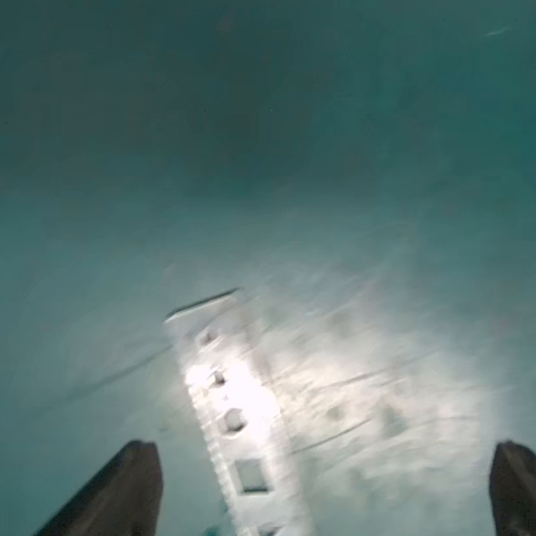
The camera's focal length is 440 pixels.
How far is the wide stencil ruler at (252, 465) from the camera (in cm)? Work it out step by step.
True span ~ 3.3 cm
Edge pixels: (218, 478), (290, 453)
Span in pixels = sqrt((290 - 218)**2 + (478 - 453)**2) = 76 px
Depth = focal length * true span / span in pixels = 440 * 3.3 / 76 = 19.1 cm
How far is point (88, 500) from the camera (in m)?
0.078
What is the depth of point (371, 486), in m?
0.210
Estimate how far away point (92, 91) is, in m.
0.167
